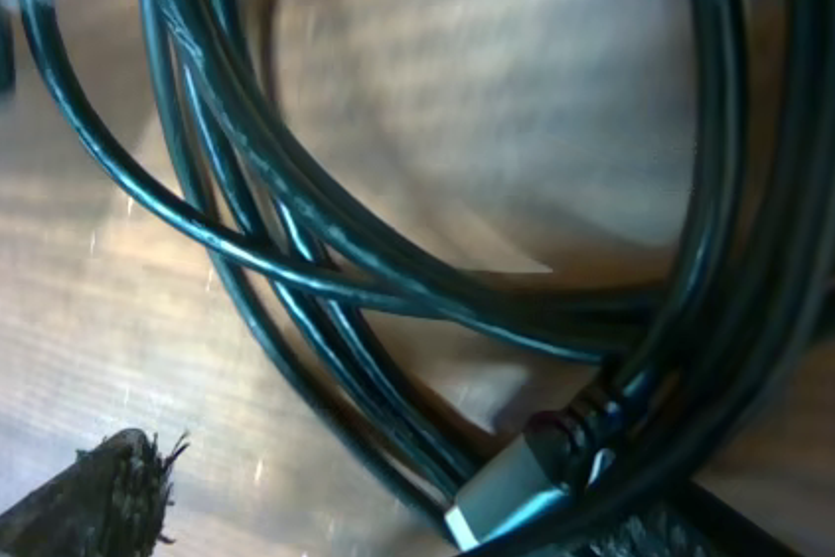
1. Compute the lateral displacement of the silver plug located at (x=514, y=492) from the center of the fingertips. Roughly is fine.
17 mm to the right
